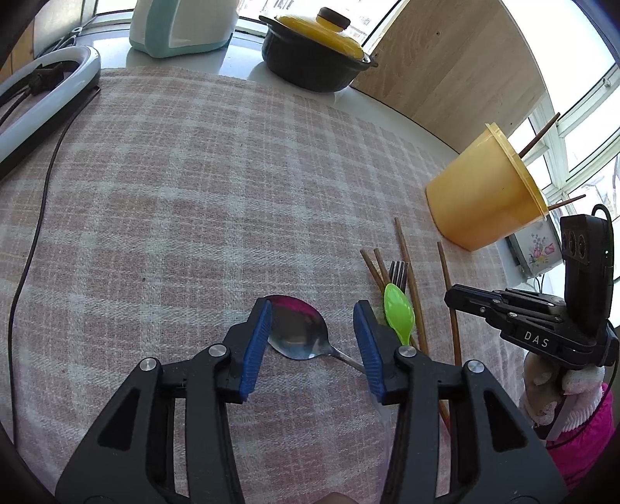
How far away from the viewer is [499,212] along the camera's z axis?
208 mm

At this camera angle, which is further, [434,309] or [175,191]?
[434,309]

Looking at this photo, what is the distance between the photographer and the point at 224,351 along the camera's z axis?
0.075 m

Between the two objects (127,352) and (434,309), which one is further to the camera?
(434,309)

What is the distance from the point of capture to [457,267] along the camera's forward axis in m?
0.264

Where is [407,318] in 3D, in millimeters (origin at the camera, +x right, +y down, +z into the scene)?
(69, 52, 155)

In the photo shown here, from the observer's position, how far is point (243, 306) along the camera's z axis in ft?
0.432

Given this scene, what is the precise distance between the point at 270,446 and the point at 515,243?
2.171 ft

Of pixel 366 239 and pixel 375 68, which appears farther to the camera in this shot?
pixel 375 68

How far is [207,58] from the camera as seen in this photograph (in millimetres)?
228

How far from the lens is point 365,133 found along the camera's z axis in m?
0.295

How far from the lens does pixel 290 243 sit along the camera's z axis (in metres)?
0.165

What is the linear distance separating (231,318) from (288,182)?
0.378 ft

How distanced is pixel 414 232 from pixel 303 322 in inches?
6.67

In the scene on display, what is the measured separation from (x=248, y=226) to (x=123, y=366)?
119 mm

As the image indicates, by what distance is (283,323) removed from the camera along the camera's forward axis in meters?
0.134

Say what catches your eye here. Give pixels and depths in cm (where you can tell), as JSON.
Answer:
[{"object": "orange tub", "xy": [484, 193], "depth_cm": 20.9}, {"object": "yellow lid", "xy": [316, 31]}, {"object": "metal spoon", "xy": [298, 330], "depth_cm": 13.6}, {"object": "black cable", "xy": [37, 232]}, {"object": "white ring light", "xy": [42, 97]}, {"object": "wooden board", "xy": [445, 69], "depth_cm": 34.0}]

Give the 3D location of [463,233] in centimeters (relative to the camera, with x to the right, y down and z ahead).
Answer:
(19.4, -1.5, 25.9)
